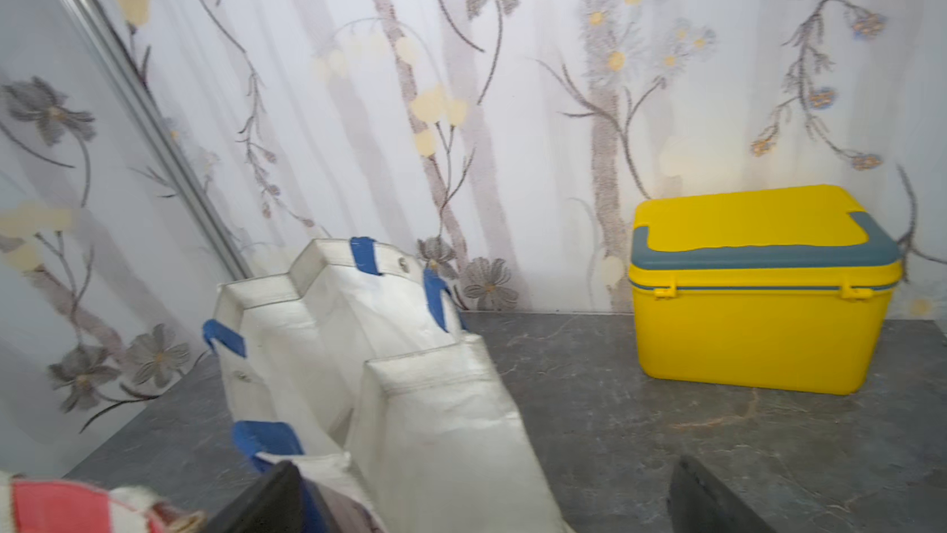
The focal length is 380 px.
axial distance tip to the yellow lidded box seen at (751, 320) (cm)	25.4
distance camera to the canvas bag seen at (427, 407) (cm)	24.2
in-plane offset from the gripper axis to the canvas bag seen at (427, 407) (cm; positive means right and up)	-3.4, -9.5
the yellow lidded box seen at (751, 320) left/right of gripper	right
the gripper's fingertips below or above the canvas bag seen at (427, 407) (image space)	below
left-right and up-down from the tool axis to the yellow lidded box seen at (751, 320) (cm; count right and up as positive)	26.4, -12.3
